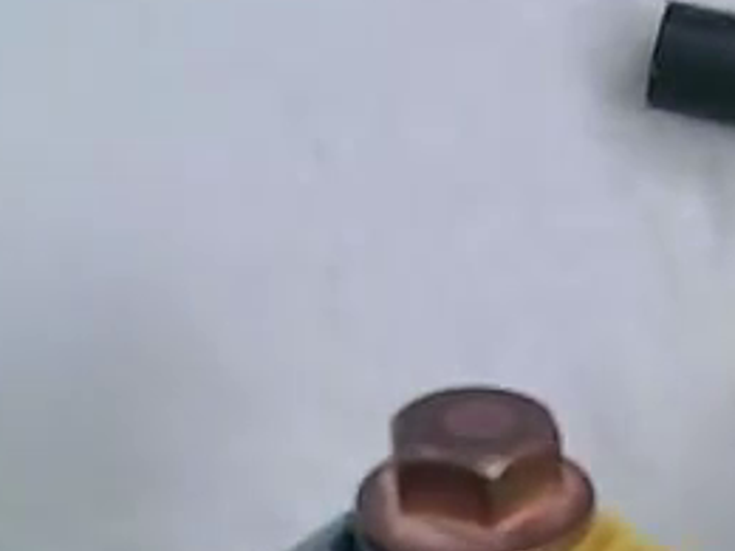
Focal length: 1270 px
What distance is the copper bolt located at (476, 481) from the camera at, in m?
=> 0.11 meters.
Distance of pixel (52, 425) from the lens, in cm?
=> 24 centimeters.
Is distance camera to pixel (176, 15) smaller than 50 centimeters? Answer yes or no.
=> Yes.
